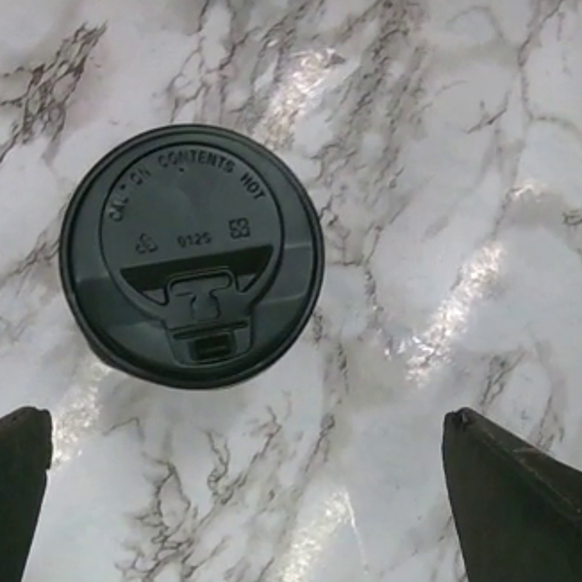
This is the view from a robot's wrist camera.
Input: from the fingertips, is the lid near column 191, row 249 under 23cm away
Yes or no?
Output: Yes
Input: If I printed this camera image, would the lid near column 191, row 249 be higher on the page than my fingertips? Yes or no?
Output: Yes
